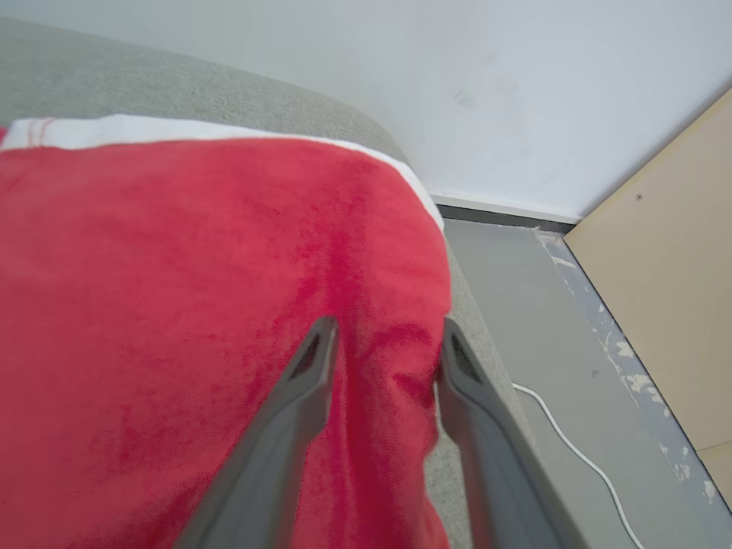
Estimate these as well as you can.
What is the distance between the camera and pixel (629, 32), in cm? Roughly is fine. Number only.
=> 47
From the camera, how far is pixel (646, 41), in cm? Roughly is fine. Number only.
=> 48
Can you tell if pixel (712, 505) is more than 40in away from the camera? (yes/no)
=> No
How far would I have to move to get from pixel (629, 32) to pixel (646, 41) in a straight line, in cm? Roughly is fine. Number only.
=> 4
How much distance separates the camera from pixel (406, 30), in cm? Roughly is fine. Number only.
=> 43
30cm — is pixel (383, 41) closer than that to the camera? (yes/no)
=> No
